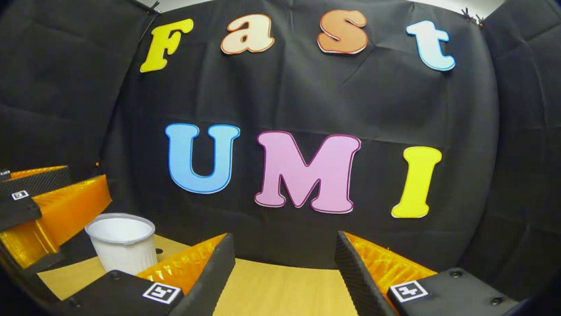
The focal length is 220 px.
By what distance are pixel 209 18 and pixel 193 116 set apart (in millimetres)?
410

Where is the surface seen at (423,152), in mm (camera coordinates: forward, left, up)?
(516, -384, 20)

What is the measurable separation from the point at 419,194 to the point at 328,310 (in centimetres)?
41.8

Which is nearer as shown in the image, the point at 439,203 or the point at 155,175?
the point at 439,203

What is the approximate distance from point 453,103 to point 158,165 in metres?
0.975

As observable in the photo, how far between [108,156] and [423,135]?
3.525 feet

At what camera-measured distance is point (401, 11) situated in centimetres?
47.4

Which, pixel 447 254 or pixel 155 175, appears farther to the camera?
pixel 155 175

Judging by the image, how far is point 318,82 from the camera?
556 mm

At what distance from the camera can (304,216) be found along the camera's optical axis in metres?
0.602

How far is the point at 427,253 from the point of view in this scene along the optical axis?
532 mm

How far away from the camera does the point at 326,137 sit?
567mm

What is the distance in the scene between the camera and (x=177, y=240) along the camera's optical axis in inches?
28.69

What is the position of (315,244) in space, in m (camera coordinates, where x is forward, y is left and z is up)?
(0.605, -0.103, -0.283)

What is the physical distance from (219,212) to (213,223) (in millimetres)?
59

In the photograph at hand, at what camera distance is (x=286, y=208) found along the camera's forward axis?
0.613m

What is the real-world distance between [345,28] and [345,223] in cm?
62.0

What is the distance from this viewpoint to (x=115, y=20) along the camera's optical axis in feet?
2.091

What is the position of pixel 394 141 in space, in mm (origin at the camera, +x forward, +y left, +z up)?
(528, -297, 50)

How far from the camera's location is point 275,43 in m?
0.567

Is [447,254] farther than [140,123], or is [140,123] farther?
[140,123]
